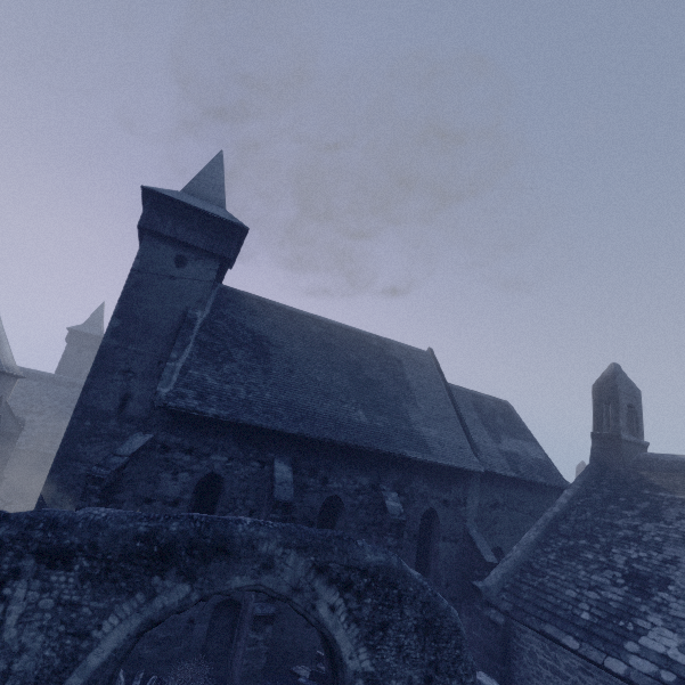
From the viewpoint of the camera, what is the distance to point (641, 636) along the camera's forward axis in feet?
31.6

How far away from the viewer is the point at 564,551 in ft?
43.2

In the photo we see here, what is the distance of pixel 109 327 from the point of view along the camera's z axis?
13369mm

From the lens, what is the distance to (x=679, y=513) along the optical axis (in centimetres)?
1229

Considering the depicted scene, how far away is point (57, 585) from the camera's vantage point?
6.54 m

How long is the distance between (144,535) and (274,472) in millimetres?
5046

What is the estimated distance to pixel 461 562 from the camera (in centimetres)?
1477

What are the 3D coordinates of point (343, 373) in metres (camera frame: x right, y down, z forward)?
(0.03, 1.41, 16.50)

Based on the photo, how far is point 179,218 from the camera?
1516 cm

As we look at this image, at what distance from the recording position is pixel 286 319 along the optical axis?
17.5m

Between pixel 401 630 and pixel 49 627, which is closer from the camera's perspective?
pixel 49 627

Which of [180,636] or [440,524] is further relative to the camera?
[440,524]

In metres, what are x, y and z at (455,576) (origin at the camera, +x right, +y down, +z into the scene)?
(4.46, 9.28, 14.53)

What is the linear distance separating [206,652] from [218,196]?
17484 millimetres

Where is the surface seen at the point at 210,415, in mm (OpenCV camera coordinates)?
(-4135, 2284, 11296)

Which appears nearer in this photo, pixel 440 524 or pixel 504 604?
pixel 504 604

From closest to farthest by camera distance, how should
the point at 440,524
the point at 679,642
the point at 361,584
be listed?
the point at 361,584 < the point at 679,642 < the point at 440,524

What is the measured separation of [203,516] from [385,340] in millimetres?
14148

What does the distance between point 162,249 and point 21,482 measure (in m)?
24.5

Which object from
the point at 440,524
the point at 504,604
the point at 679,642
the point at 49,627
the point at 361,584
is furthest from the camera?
the point at 440,524

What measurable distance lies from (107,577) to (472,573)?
42.0ft

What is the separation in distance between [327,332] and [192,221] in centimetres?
787

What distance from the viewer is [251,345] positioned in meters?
15.0
